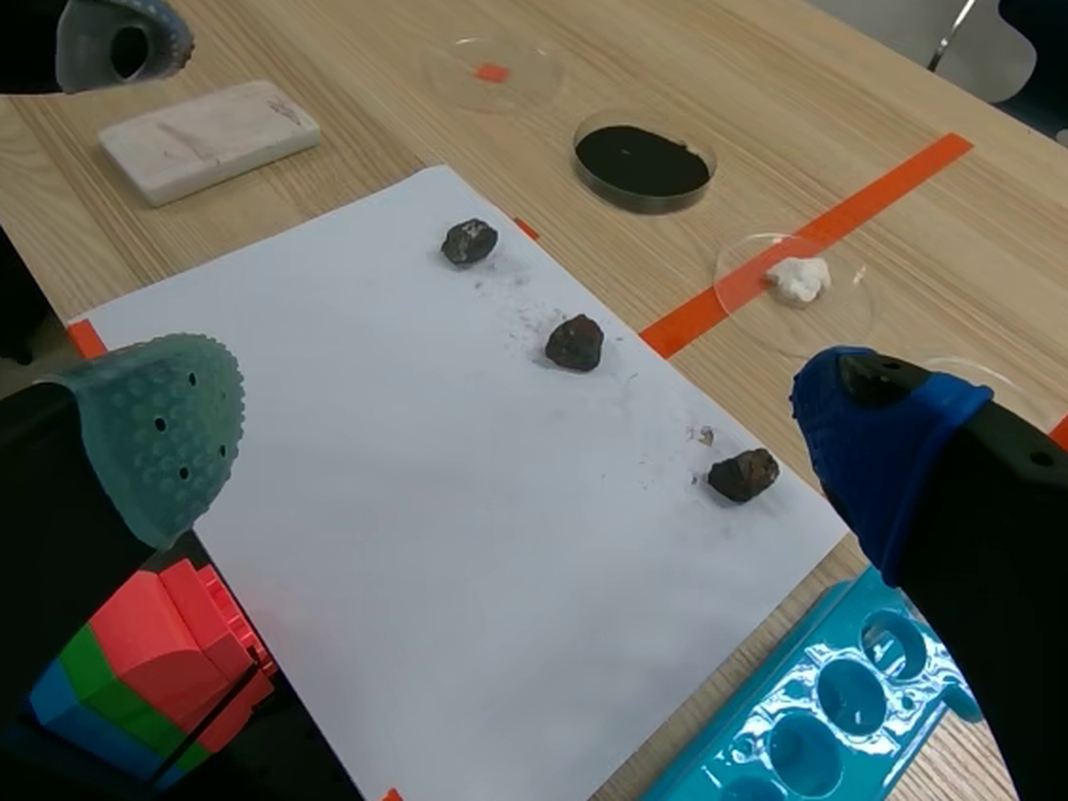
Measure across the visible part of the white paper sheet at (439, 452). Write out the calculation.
Real size ≈ 21.3 cm
Edge pixels: (261, 631), (593, 299)
Size in pixels = √((593 - 261)² + (631 - 299)²) = 470 px
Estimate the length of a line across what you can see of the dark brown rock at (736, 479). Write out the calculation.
Real size ≈ 2.8 cm
Edge pixels: (715, 488), (776, 464)
Size in pixels = √((776 - 715)² + (488 - 464)²) = 66 px
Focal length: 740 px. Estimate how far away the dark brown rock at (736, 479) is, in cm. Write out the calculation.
Distance = focal length · real size / size in pixels = 740 · 2.8 / 66 = 31.4 cm
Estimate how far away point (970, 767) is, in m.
0.267
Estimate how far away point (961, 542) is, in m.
0.087
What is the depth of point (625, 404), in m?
0.349
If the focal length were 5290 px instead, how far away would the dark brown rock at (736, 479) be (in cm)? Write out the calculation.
Distance = focal length · real size / size in pixels = 5290 · 2.8 / 66 = 224.4 cm
